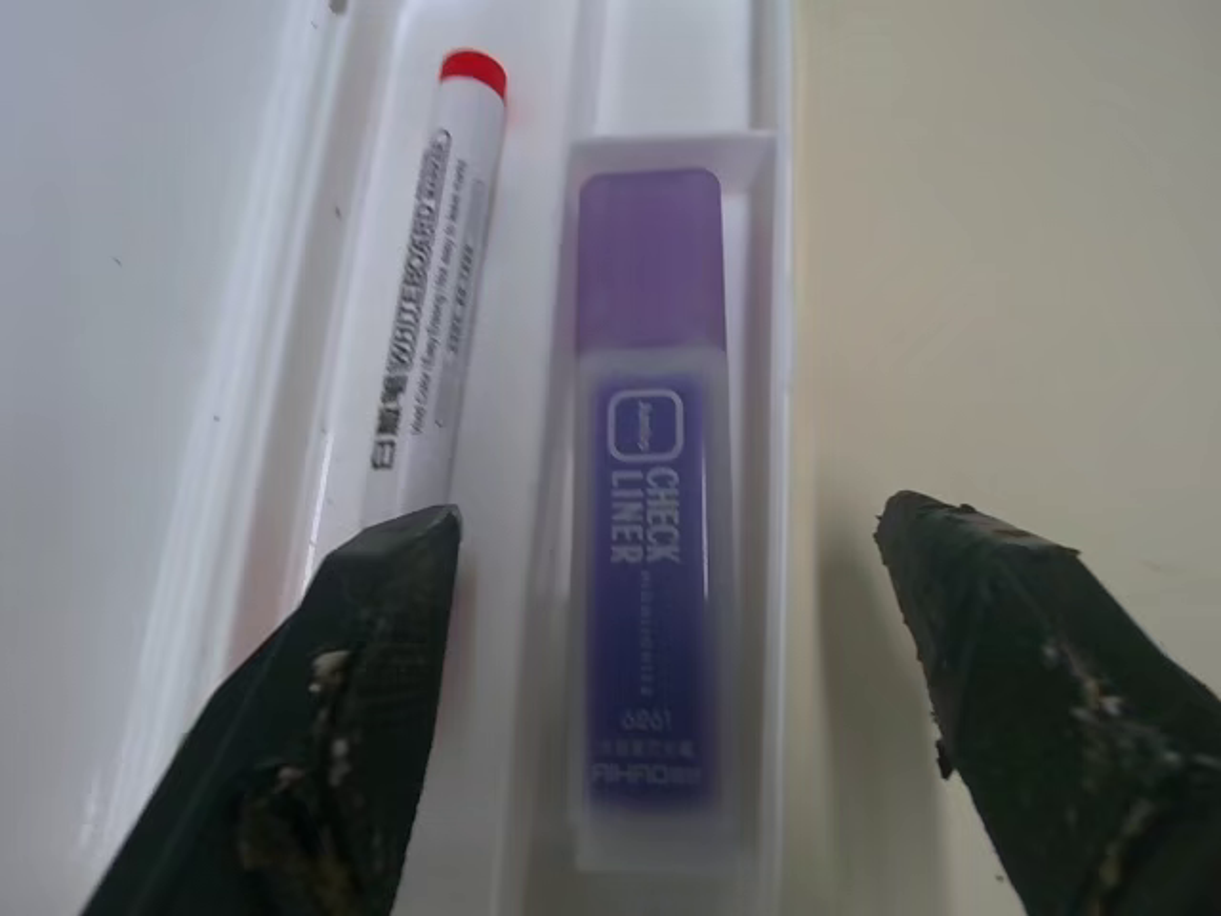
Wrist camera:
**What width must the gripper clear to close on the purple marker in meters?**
0.024 meters

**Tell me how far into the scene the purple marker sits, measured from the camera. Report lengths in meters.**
0.102 meters

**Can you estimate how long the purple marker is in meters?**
0.114 meters

